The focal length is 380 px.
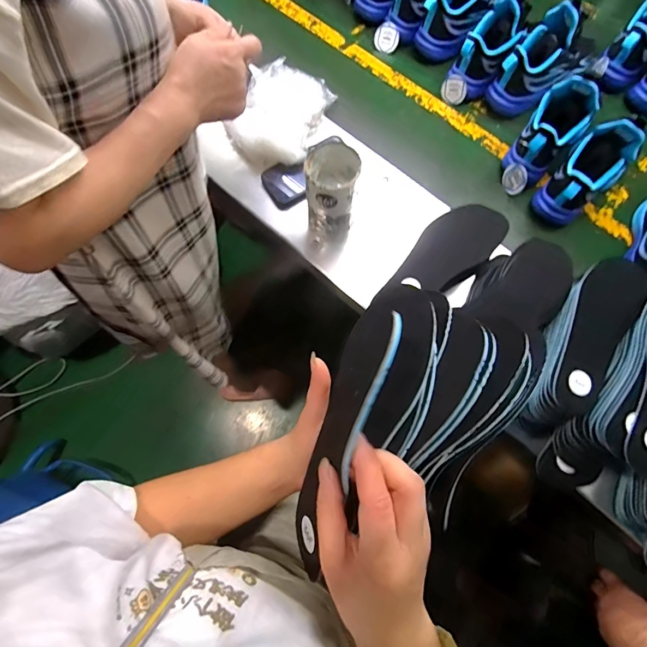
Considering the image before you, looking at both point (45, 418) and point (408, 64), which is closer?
point (408, 64)

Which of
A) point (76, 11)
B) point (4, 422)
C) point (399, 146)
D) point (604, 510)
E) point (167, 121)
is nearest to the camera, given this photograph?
point (76, 11)

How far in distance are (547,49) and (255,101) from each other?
0.517 metres

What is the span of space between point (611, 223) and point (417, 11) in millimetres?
534

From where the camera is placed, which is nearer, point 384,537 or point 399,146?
point 384,537

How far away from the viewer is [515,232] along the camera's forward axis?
27.06 inches

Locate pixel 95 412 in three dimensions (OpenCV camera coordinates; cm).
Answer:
(-78.1, 30.6, 131.1)

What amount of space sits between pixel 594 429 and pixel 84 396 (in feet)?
4.638

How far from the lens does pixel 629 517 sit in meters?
0.497

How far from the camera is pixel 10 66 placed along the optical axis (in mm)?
262

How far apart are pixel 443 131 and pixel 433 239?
0.311 m

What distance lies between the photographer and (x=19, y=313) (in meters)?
0.978

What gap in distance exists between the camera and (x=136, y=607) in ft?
0.682

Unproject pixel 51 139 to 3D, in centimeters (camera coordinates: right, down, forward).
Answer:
(-21.3, -14.4, 29.9)

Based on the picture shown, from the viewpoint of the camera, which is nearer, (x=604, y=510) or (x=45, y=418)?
(x=604, y=510)

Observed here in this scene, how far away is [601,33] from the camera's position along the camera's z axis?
3.020 ft

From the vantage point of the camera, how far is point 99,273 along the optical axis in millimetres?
485

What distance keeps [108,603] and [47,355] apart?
1.340 metres

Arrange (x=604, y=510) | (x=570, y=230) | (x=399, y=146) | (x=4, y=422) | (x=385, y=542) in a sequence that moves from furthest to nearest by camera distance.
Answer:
(x=4, y=422) → (x=399, y=146) → (x=570, y=230) → (x=604, y=510) → (x=385, y=542)

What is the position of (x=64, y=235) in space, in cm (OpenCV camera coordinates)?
(-23.3, -7.9, 34.4)

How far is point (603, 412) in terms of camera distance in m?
0.462

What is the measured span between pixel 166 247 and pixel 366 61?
0.578 metres

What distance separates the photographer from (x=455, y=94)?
2.376 feet
